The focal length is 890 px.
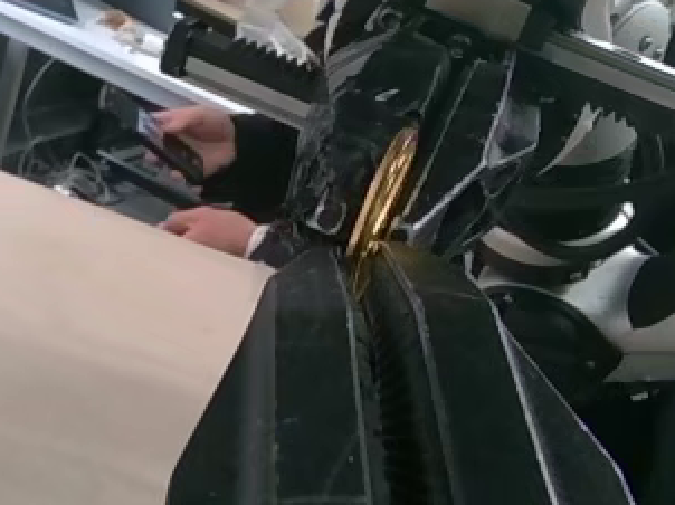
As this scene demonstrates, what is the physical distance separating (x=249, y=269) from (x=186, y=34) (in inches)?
21.47

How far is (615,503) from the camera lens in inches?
2.54

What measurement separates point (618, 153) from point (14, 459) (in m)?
0.269

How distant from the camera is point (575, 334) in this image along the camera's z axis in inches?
14.17

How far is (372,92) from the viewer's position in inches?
5.28

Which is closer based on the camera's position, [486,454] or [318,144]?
[486,454]

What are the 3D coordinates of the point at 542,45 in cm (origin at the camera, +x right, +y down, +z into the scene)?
(3.6, -3.7, 16.0)

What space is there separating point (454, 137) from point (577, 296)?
24.0 centimetres

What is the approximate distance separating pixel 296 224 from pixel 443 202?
0.076 ft

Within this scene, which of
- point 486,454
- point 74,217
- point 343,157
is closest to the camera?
point 486,454

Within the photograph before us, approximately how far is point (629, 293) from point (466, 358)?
309 mm

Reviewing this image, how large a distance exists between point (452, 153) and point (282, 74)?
0.058m

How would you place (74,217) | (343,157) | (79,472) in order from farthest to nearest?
1. (74,217)
2. (79,472)
3. (343,157)

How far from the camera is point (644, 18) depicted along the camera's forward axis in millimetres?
267

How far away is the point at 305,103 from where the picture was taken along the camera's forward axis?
17.7cm

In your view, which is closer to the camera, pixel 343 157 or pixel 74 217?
pixel 343 157

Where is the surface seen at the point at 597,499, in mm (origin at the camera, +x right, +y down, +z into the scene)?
(18, 18, 64)

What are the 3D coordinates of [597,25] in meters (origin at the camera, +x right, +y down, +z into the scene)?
(0.054, -0.048, 0.188)

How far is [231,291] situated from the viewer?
0.655m

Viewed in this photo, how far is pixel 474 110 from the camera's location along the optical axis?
0.141 metres

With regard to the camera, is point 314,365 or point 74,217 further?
point 74,217

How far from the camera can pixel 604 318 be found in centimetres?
36.0

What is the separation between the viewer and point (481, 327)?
7.6 cm
